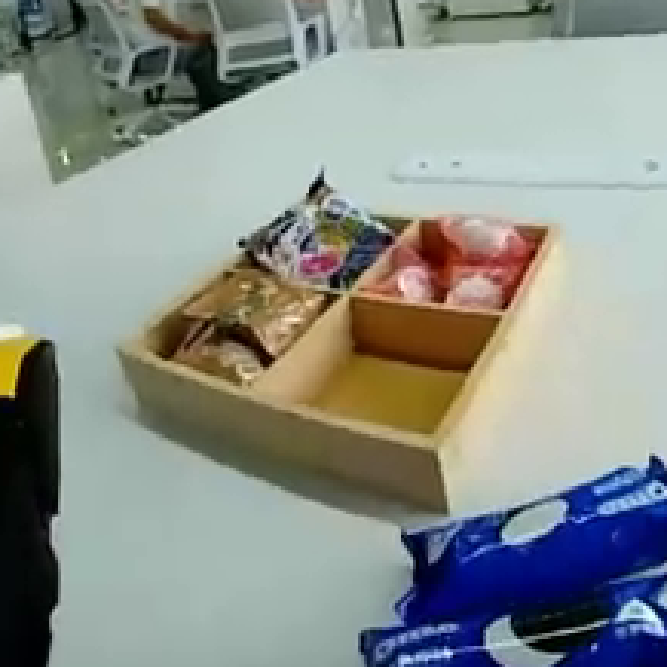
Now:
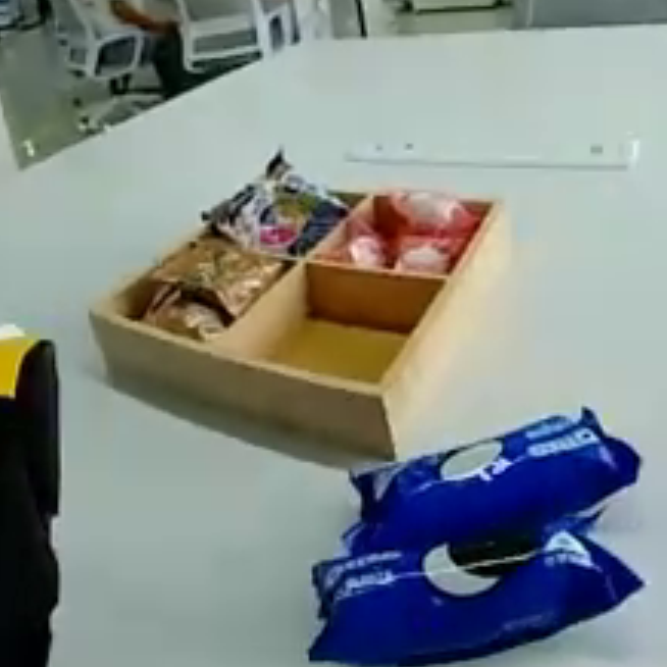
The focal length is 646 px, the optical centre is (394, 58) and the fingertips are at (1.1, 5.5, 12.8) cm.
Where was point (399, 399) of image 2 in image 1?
[453, 450]
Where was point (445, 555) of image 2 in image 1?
[507, 627]
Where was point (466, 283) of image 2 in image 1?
[522, 318]
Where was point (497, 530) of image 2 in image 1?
[563, 597]
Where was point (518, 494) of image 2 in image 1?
[586, 556]
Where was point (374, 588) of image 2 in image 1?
[430, 665]
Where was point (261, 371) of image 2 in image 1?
[304, 420]
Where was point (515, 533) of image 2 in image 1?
[582, 599]
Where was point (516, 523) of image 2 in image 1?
[583, 587]
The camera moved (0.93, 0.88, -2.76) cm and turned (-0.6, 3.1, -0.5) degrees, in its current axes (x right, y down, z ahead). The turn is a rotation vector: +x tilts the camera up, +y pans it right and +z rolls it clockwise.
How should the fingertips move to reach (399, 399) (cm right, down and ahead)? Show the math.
Match in image 1: (453, 450)
Lens distortion: too large to triangulate
Depth by eye ≈ 27.2 cm
Right of the camera ≈ 0.2 cm
Down from the camera ≈ 16.0 cm
From the fingertips = (right, down, depth) - fingertips = (0.2, 16.0, 27.2) - (1.1, 5.5, 12.8) = (-0.9, 10.5, 14.4) cm
Between the fingers? no
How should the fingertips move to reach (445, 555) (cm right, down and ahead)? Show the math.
Match in image 1: (507, 627)
Lens distortion: too large to triangulate
Depth by eye ≈ 17.2 cm
Right of the camera ≈ 1.7 cm
Down from the camera ≈ 17.0 cm
From the fingertips = (right, down, depth) - fingertips = (1.7, 17.0, 17.2) - (1.1, 5.5, 12.8) = (0.6, 11.5, 4.4) cm
Between the fingers? no
